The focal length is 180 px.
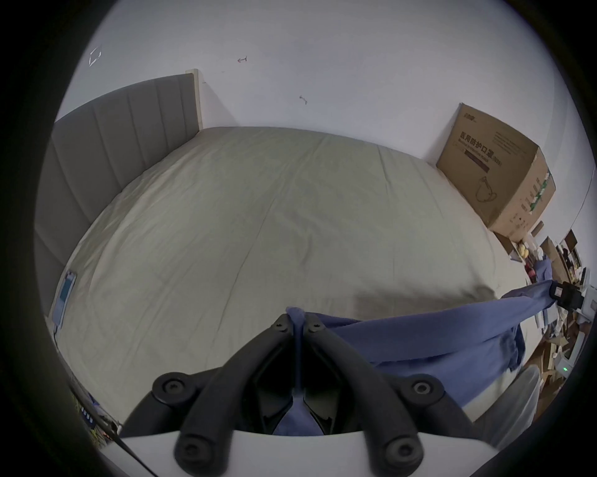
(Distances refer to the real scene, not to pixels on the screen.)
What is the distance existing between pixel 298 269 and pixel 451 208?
2.181 feet

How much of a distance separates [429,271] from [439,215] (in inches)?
11.03

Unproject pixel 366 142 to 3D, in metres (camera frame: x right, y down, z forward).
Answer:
(0.373, -0.532, 0.832)

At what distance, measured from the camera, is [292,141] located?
0.678 m

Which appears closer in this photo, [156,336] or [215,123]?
[156,336]

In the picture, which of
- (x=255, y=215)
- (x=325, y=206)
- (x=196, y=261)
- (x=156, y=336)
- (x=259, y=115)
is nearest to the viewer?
(x=156, y=336)

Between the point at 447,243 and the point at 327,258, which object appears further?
the point at 447,243

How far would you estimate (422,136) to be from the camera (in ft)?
2.530

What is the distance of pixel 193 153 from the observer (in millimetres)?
555

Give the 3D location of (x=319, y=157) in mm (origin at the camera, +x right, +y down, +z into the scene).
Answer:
(72, -291, 584)

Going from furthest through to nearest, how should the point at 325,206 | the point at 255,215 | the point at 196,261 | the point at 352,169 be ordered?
the point at 352,169
the point at 325,206
the point at 255,215
the point at 196,261

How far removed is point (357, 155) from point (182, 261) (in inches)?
27.74

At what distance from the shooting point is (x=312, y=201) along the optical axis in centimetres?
40.6

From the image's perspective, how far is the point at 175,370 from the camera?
0.153 meters

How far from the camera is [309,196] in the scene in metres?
0.418

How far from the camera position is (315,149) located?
24.98 inches

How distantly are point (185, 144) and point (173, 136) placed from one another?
0.256 ft

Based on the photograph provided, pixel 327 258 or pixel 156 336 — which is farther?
pixel 327 258

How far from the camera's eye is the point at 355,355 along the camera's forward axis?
6.3 centimetres

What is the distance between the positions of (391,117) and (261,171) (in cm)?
82.8

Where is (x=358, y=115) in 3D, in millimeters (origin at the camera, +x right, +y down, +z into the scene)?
(318, -668, 764)

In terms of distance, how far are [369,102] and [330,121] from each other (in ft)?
0.808

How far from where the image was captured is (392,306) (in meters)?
0.255
